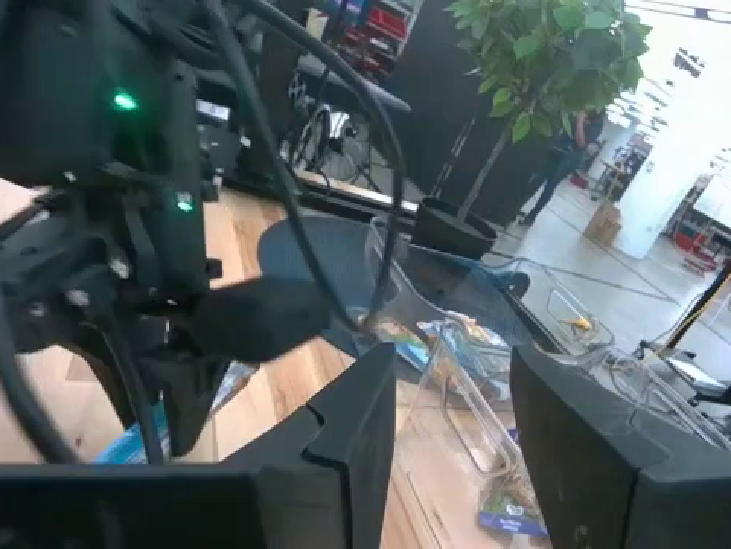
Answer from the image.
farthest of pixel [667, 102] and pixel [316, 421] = Pixel [667, 102].
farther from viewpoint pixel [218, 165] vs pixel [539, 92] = Pixel [218, 165].
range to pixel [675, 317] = 405.7 cm.
